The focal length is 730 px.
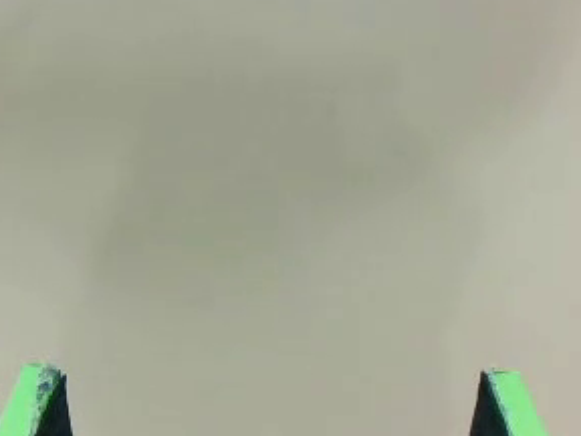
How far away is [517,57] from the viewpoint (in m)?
0.507

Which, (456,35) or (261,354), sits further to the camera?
(456,35)

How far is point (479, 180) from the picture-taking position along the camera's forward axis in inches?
18.04

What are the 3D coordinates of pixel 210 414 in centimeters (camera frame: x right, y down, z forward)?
(-4.2, 10.7, 38.5)

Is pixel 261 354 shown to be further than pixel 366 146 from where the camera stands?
No

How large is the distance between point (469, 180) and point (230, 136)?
0.155m

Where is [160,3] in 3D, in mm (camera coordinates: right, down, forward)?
(-96, -159, 522)

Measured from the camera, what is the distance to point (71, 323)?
406 millimetres

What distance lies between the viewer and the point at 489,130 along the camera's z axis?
47.6 cm

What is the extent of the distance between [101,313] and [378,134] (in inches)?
8.19

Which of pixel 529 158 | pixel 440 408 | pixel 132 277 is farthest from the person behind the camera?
pixel 529 158

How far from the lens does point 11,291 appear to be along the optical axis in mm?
413

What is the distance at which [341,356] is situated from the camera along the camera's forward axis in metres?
0.403

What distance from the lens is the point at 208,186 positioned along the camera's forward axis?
450mm

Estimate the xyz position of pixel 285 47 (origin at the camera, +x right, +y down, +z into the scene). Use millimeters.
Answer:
(-3, -119, 504)

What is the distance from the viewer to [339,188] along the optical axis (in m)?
0.452

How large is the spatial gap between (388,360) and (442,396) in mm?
37

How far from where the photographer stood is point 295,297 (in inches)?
16.47

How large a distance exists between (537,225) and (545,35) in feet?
0.538

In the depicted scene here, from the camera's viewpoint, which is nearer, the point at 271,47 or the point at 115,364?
the point at 115,364

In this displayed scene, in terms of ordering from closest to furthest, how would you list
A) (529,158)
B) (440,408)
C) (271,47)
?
(440,408) → (529,158) → (271,47)

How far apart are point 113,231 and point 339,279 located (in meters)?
0.138

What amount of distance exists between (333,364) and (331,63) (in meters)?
0.212
